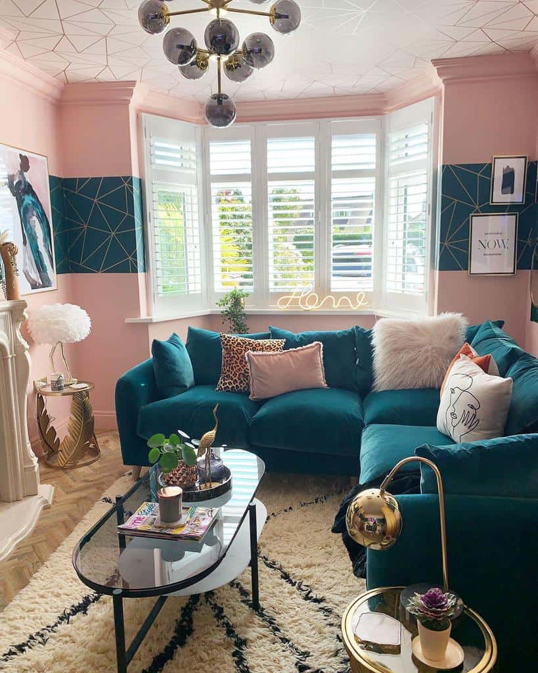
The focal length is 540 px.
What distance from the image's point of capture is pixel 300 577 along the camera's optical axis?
2.38m

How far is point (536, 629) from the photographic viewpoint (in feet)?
5.16

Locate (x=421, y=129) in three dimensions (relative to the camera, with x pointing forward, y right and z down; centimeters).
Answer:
(418, 118, -160)

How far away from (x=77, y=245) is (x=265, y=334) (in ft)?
5.80

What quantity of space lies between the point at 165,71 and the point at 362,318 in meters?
2.44

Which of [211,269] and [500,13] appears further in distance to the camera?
[211,269]

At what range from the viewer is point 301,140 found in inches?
181

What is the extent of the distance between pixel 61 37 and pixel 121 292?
1.84 metres

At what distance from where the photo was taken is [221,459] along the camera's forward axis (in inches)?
101

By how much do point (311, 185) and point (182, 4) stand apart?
6.57 feet

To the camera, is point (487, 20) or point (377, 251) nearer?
point (487, 20)

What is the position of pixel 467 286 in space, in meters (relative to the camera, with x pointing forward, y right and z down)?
(4.02, 1.47, -0.37)

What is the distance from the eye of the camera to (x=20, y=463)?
3215 millimetres

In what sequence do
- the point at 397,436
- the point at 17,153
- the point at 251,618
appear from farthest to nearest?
the point at 17,153 → the point at 397,436 → the point at 251,618

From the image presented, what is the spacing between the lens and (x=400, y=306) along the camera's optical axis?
14.7 ft

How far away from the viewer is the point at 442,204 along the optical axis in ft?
13.1

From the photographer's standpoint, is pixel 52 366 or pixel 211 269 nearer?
pixel 52 366

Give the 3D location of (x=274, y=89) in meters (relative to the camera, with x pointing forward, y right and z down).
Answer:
(4.21, 0.04, -1.92)

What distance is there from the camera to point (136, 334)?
4.41m

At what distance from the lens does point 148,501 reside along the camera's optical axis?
7.11 ft

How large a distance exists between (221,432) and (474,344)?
63.3 inches

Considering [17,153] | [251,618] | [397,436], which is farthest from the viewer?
[17,153]

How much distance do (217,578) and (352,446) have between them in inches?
49.1
